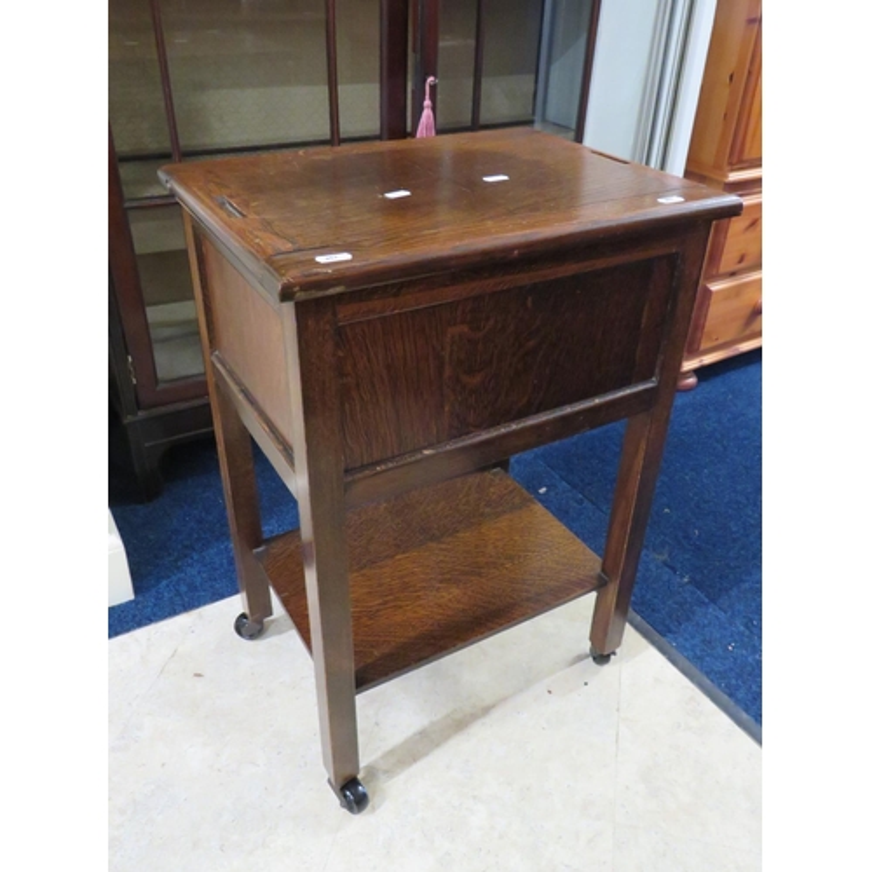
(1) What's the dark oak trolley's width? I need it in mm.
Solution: 487
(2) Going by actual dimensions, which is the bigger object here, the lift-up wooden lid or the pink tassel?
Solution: lift-up wooden lid
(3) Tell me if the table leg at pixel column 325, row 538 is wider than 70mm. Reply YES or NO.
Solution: NO
